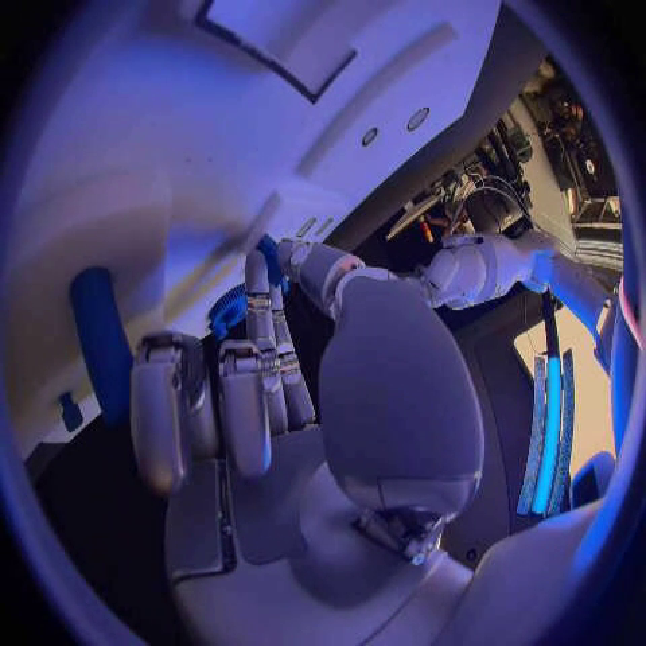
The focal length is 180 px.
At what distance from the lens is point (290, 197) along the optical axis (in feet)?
0.361

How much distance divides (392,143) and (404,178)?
169mm

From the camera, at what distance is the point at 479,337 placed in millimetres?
1931

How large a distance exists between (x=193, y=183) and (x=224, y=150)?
0.016 m

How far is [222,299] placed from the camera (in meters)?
0.170

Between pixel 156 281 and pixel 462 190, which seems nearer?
pixel 156 281

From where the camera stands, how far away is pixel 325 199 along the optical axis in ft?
0.469

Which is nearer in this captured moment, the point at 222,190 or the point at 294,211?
the point at 222,190

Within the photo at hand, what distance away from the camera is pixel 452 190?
957mm

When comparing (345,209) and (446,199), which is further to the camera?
(446,199)

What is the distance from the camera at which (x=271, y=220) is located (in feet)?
0.372

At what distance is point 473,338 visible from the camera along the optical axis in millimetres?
2002

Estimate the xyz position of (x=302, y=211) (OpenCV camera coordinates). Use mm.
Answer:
(-13, -70, 134)

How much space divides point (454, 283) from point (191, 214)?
0.304 metres

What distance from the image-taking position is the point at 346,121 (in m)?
0.072

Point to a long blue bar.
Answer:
(101, 343)

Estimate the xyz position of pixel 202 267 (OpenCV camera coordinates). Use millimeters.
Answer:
(-78, -30, 105)

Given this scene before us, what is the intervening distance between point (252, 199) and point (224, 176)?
0.027m
